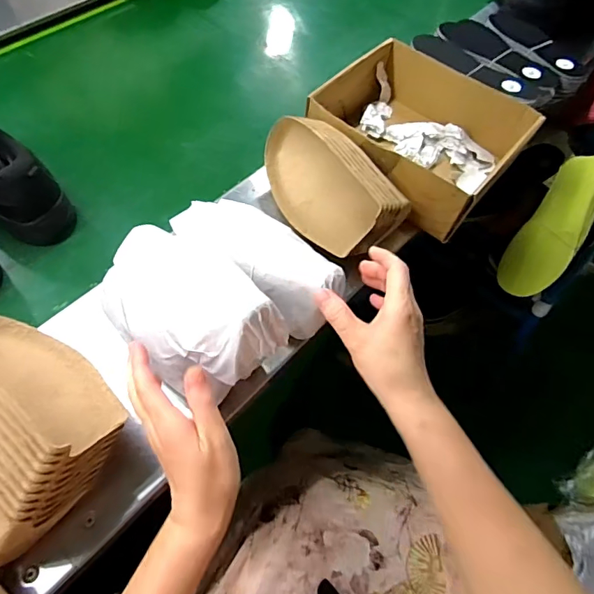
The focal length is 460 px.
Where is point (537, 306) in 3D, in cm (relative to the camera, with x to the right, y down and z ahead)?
(48.2, 1.5, 96.6)

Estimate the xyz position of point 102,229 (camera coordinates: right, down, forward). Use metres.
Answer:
(-0.280, -0.098, 0.640)

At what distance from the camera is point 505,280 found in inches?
35.29

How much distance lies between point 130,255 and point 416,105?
0.549 m

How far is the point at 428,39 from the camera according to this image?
0.728 m

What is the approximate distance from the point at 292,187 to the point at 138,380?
36.6 centimetres

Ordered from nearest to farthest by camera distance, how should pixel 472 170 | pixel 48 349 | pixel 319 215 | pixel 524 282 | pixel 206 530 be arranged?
1. pixel 206 530
2. pixel 48 349
3. pixel 319 215
4. pixel 472 170
5. pixel 524 282

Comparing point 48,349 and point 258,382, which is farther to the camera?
point 258,382

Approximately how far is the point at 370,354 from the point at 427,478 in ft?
0.341

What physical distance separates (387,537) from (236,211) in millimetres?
488

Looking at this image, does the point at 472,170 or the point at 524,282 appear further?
the point at 524,282

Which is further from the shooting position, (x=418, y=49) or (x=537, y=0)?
(x=537, y=0)

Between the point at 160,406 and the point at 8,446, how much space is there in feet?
0.426

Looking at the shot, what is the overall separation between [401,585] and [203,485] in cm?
42.5

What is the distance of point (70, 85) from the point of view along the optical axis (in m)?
0.968

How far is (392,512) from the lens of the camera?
675 millimetres

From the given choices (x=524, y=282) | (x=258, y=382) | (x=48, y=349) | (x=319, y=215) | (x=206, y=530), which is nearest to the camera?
(x=206, y=530)

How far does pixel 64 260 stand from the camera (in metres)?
0.620

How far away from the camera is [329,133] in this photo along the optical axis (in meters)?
0.570

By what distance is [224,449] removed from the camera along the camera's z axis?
0.356m

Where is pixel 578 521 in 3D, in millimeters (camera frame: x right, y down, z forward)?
(430, 341, 765)

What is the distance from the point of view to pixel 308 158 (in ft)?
2.074

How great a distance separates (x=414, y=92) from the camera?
758 millimetres
